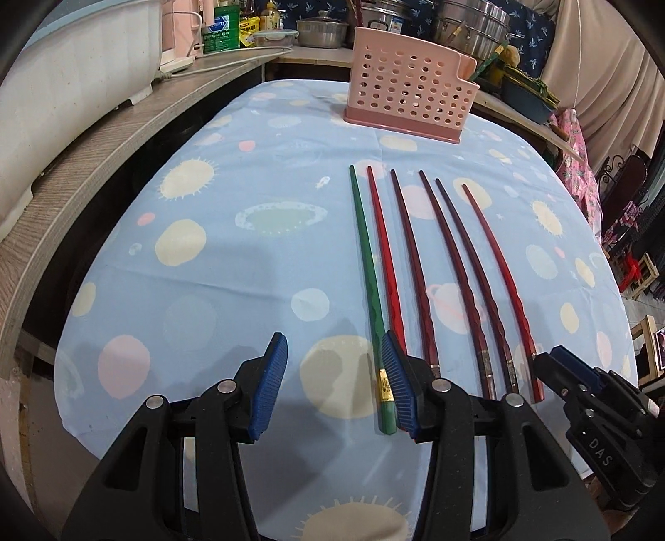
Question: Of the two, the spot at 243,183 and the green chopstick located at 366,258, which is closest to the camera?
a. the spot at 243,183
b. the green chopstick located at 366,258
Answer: b

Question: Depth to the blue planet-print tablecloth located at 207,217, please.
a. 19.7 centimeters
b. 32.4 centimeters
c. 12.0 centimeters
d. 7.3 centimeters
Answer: a

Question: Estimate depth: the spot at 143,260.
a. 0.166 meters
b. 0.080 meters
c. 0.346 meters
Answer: a

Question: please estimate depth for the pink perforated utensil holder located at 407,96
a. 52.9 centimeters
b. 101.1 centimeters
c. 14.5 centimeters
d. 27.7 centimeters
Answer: d

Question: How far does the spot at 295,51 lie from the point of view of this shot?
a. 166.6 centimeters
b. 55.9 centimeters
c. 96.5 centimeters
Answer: b

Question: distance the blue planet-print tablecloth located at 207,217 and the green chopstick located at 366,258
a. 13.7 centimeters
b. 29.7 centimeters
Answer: a

